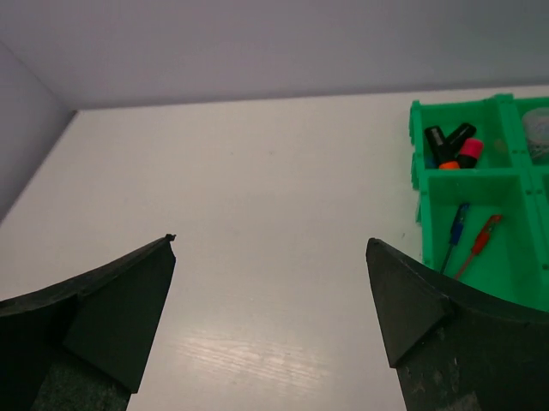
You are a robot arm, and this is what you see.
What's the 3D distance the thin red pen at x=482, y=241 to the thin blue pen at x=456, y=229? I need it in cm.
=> About 3.3 cm, straight-line.
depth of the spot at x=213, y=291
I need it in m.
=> 0.500 m, roughly.
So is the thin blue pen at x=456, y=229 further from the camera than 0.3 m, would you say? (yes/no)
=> yes
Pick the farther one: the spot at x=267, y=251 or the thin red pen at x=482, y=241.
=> The spot at x=267, y=251 is farther.
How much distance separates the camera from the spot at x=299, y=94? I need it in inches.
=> That's 27.3 in.
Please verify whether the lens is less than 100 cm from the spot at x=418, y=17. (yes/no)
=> yes
